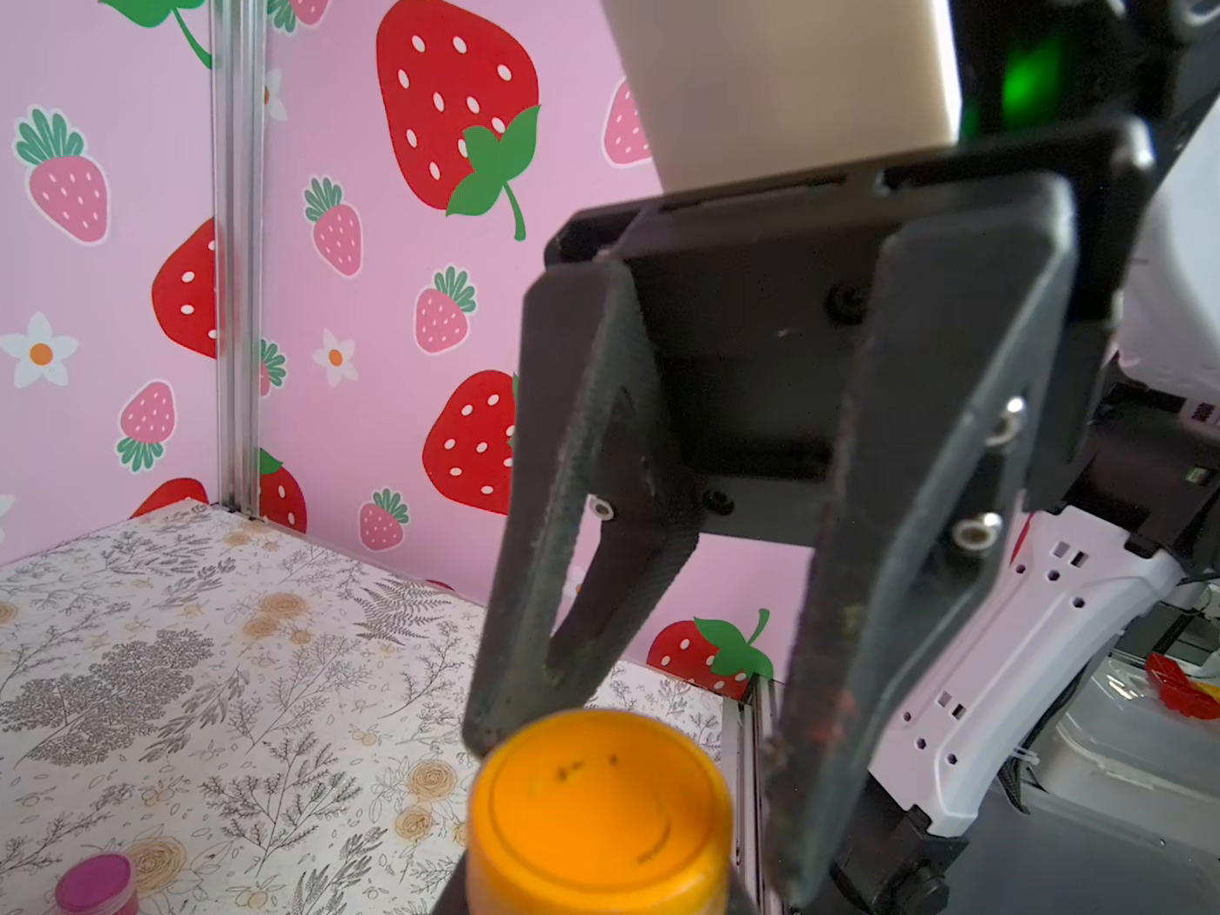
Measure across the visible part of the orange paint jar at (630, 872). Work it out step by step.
Actual span ≈ 2.9 cm
Endpoints: (469, 872), (728, 872)
Apparent span = 728 - 469 = 259 px
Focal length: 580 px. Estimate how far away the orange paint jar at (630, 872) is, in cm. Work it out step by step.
Depth = focal length * actual span / apparent span = 580 * 2.9 / 259 = 6.5 cm
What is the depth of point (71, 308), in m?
0.53
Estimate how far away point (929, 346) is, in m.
0.07
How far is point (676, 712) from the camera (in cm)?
61.2
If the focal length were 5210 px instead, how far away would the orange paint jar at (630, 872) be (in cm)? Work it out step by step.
Depth = focal length * actual span / apparent span = 5210 * 2.9 / 259 = 58.3 cm
